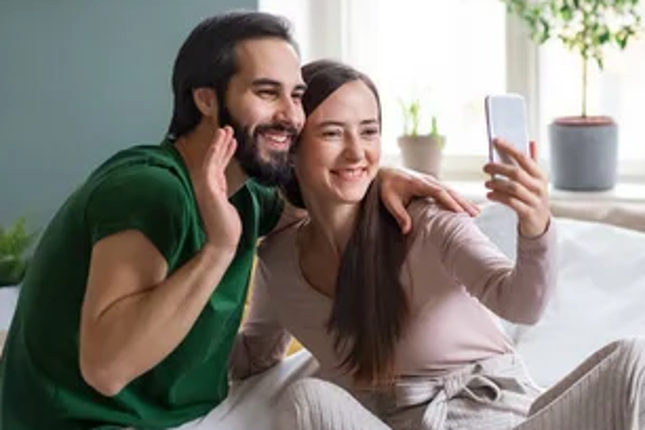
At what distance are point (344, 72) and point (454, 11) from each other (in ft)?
5.96

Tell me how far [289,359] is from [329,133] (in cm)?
43

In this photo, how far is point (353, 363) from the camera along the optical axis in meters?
2.63

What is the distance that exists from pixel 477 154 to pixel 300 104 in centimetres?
188

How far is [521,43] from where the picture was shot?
432 centimetres

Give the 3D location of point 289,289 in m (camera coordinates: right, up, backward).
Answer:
(-0.05, -0.12, -2.70)

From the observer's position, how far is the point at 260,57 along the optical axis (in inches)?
99.6

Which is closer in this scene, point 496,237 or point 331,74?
point 331,74

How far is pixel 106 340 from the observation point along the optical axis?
2.30 meters

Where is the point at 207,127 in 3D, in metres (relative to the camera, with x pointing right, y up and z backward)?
(-0.17, 0.13, -2.56)

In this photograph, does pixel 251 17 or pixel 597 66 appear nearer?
pixel 251 17

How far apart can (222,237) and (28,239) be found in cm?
202

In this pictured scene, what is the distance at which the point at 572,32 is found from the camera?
420 cm

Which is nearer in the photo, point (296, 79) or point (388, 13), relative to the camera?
point (296, 79)

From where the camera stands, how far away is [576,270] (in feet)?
12.2

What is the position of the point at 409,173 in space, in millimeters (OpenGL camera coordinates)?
(138, 65, -2677)

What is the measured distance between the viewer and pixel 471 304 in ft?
8.78

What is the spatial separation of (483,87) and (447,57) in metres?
0.13

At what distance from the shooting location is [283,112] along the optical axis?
2.53m

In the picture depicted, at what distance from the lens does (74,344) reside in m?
2.42

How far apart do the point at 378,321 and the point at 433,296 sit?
0.32 feet

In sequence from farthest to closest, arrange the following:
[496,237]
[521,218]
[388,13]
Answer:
[388,13]
[496,237]
[521,218]

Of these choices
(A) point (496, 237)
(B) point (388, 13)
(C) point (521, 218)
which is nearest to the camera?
(C) point (521, 218)
